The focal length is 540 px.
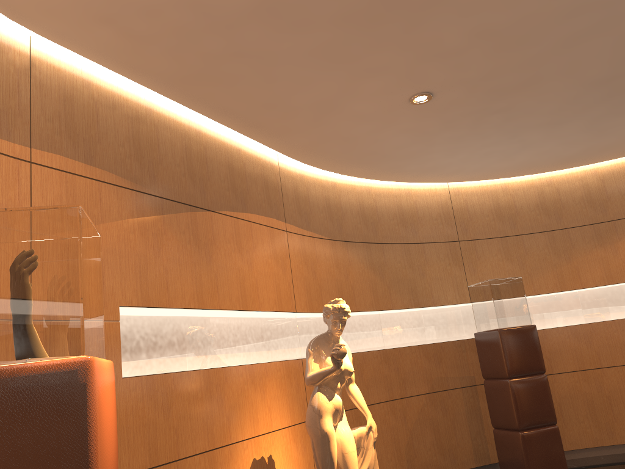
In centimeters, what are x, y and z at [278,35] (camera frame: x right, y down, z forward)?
(-20, -119, 324)

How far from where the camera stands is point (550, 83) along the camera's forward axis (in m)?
4.33

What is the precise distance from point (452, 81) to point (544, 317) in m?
3.57

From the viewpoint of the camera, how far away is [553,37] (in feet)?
12.0

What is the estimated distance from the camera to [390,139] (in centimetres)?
502

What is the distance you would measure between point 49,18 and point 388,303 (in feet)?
13.7

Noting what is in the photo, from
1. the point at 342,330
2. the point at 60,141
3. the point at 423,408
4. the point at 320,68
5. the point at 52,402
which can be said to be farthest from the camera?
the point at 423,408

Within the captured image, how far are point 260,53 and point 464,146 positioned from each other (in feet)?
9.12

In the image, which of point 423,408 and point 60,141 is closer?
point 60,141

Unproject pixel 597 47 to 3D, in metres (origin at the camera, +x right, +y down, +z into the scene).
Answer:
(2.04, -1.33, 3.87)

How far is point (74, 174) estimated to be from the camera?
3.08 m

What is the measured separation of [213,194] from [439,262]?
321 centimetres

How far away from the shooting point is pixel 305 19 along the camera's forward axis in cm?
312

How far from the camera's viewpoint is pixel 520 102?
15.1 ft

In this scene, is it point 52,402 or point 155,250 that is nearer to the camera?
point 52,402

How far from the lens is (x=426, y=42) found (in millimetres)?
3517

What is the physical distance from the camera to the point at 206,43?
10.6 ft

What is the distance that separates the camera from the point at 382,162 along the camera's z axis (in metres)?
5.58

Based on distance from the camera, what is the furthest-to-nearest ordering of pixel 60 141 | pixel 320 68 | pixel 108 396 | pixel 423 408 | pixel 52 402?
pixel 423 408 > pixel 320 68 > pixel 60 141 > pixel 108 396 > pixel 52 402

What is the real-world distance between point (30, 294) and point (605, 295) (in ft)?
20.9

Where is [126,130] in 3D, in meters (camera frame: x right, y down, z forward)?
(-1.21, -0.67, 3.50)

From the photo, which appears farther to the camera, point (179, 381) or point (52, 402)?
point (179, 381)

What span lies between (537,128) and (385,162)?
4.90 ft
